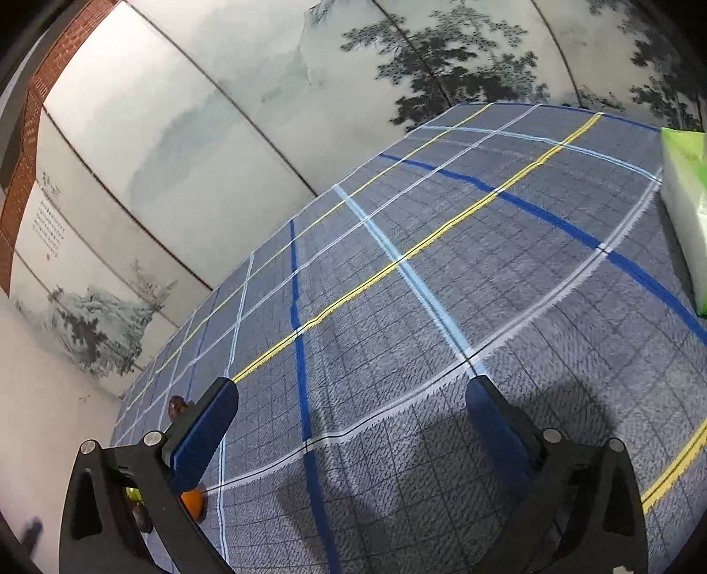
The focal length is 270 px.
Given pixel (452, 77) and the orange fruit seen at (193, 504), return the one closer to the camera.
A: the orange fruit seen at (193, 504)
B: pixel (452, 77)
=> A: the orange fruit seen at (193, 504)
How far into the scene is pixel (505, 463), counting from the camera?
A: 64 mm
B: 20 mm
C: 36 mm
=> A: 64 mm
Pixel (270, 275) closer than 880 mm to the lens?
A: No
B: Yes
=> B: Yes
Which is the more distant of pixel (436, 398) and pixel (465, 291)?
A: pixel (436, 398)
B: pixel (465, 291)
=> B: pixel (465, 291)
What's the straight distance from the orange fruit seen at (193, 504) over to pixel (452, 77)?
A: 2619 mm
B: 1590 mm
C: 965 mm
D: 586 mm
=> C: 965 mm
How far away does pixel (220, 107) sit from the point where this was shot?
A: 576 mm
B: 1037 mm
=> A: 576 mm
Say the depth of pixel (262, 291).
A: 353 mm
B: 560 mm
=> A: 353 mm
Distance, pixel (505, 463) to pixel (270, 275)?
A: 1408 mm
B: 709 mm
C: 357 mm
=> C: 357 mm
